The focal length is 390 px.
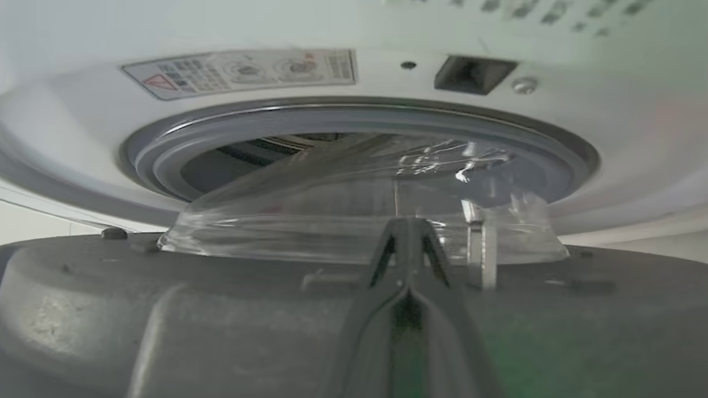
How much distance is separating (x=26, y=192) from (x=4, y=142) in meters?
0.093

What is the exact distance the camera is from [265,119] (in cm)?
17.2

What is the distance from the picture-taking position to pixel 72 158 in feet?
0.763

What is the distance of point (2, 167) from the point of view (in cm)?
23.3

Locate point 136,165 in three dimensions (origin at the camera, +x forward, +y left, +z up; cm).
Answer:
(23.0, 12.1, 1.8)

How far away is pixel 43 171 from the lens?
0.251 meters

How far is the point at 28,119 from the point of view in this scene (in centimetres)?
18.1

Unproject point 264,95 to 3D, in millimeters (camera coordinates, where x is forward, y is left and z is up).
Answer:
(159, 35, 41)

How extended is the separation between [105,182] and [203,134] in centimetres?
12.8

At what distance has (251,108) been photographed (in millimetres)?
170

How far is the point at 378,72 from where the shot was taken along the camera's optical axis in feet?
0.452

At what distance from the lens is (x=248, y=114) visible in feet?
0.573
